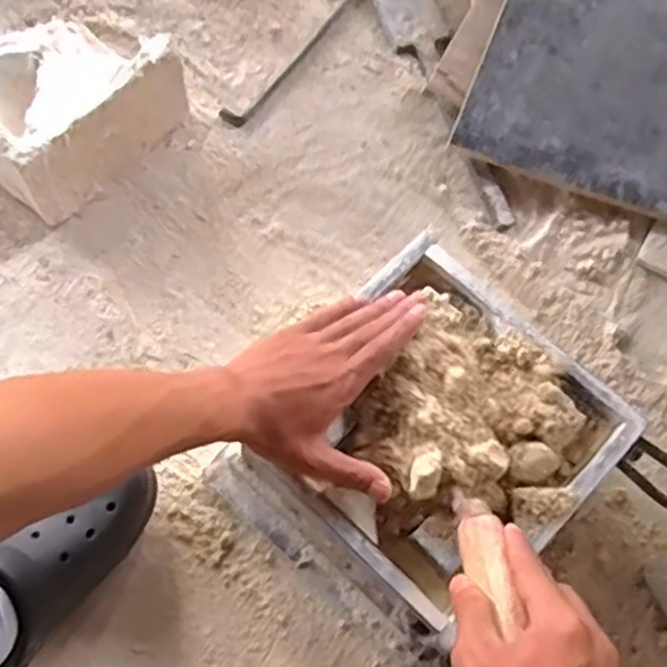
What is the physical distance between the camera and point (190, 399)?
0.42 metres

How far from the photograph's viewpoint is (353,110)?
827mm

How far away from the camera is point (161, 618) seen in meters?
0.60

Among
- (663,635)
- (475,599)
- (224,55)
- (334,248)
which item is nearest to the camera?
(475,599)

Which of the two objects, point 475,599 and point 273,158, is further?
point 273,158

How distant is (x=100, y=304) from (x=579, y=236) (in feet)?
1.59

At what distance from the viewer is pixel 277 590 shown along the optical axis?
0.63m

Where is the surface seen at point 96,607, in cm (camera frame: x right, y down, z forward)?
(-20.3, 23.5, 59.7)

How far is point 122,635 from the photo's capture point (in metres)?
0.59

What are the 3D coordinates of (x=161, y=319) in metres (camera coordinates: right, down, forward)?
(-0.169, -0.012, 0.706)

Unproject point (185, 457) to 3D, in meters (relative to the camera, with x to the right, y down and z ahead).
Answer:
(-0.137, 0.115, 0.661)

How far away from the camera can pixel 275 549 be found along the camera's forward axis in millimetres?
641

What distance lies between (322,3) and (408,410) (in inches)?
21.64

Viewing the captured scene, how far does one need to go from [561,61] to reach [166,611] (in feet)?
2.15

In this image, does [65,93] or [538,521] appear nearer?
[538,521]

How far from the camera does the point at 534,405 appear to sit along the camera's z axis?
57.4 cm

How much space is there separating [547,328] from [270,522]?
13.12 inches

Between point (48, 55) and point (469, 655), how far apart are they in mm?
653

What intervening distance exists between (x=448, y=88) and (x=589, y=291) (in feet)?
0.83

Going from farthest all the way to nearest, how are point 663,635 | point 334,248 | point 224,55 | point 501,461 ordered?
point 224,55 > point 334,248 > point 663,635 > point 501,461

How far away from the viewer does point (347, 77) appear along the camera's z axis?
84.0cm

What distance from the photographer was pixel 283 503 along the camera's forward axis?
63.4 cm

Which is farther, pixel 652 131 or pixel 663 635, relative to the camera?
pixel 652 131
